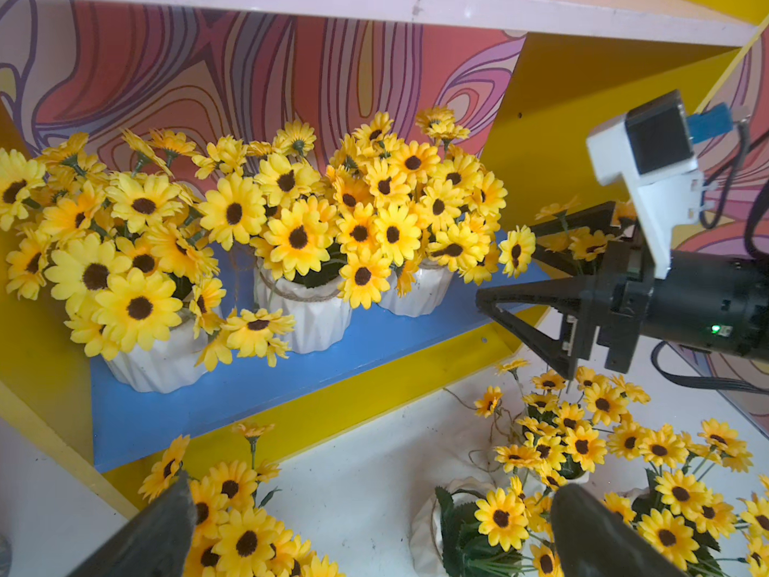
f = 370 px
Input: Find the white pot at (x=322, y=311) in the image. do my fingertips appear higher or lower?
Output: Lower.
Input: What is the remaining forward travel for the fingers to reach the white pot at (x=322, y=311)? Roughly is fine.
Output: 20 cm.
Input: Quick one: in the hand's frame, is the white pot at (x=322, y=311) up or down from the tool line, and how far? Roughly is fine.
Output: 6 cm down.
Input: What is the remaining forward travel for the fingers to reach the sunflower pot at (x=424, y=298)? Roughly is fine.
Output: 26 cm.
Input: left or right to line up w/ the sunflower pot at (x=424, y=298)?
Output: Right.
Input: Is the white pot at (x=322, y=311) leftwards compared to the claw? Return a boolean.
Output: True
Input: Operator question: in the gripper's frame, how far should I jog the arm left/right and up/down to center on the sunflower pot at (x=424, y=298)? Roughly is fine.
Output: 5 cm to the right / 8 cm down.
